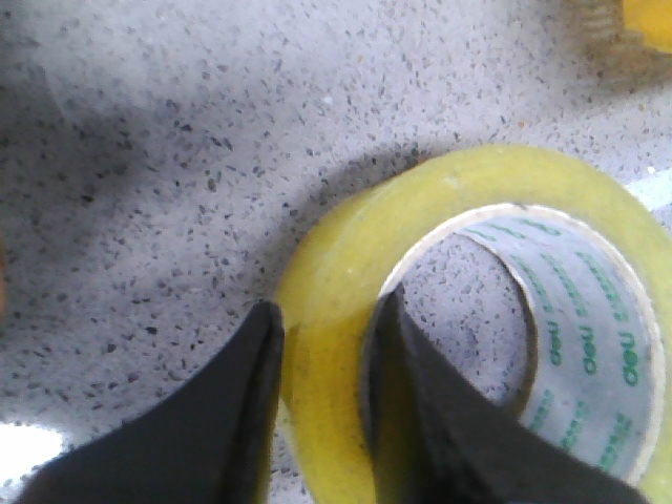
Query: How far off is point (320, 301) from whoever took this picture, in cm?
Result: Around 11.4 centimetres.
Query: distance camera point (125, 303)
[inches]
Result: Around 5.6 inches.
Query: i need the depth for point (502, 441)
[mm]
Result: Around 71 millimetres.
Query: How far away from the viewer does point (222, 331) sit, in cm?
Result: Around 15.0 centimetres.
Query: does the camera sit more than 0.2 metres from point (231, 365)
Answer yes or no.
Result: No.
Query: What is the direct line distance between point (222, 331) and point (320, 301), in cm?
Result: Around 4.9 centimetres.
